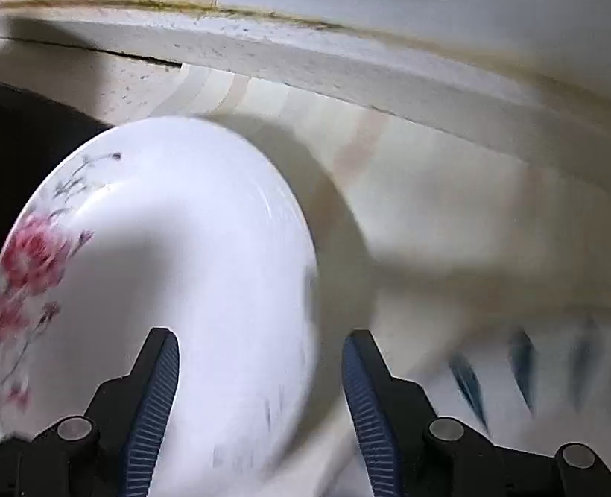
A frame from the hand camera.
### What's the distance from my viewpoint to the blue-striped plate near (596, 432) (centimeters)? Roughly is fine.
15

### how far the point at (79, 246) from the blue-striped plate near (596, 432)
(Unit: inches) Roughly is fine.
12

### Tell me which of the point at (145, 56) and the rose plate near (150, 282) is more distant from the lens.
point at (145, 56)

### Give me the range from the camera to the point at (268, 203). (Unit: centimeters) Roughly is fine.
21

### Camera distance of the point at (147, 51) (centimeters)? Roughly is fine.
29

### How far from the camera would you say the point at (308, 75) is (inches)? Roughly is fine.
9

